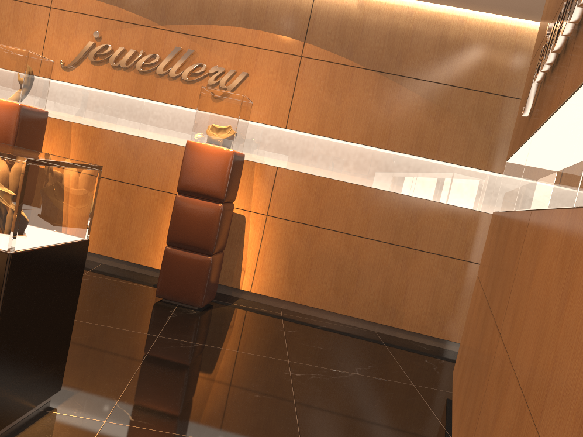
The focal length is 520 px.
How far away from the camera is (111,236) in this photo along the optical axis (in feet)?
18.5

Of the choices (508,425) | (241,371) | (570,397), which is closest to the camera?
(570,397)

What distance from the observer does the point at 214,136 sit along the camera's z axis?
15.3ft

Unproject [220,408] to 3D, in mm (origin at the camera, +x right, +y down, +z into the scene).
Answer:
(-404, 1084, 2960)

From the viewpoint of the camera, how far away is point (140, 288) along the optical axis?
5.08 meters

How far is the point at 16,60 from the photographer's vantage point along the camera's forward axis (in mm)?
4852

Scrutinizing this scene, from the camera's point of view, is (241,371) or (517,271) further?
(241,371)

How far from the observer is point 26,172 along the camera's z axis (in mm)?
1997

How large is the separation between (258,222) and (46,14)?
10.5ft

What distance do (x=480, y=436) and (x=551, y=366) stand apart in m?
0.93

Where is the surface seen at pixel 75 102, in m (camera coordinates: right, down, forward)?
(-2.34, -1.25, 5.62)

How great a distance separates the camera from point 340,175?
531cm

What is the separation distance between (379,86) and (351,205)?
4.02 feet

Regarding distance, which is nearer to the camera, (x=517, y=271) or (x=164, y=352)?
(x=517, y=271)

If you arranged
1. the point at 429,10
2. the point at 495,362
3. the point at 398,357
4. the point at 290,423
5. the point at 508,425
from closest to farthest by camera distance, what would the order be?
1. the point at 508,425
2. the point at 495,362
3. the point at 290,423
4. the point at 398,357
5. the point at 429,10

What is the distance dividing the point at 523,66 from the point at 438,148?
1111mm

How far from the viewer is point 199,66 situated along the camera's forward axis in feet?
17.8

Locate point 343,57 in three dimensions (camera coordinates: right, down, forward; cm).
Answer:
(53, -163, 524)

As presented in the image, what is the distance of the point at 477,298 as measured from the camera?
3584 millimetres

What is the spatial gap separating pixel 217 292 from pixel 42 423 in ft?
10.4

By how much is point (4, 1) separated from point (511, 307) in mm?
6004

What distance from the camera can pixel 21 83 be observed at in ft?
15.9

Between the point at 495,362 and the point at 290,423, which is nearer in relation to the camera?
the point at 495,362
